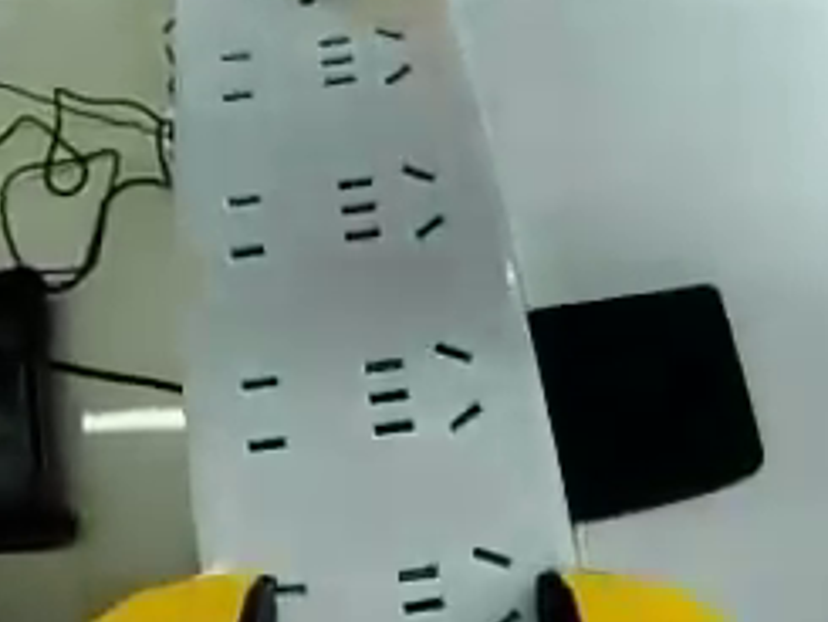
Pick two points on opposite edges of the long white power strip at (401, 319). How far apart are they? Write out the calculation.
True span ≈ 7.1 cm
Opposite edges: (188, 362), (519, 296)
Span in the image = sqrt((519 - 188)^2 + (362 - 296)^2) = 338 px
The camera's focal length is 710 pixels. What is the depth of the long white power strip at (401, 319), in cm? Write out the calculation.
Distance from the camera = focal length * true span / span in the image = 710 * 7.1 / 338 = 14.9 cm
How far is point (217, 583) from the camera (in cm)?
10.4
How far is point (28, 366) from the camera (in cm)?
81.6
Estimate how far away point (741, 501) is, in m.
0.148
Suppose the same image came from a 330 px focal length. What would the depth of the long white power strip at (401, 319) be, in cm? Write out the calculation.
Distance from the camera = focal length * true span / span in the image = 330 * 7.1 / 338 = 6.9 cm
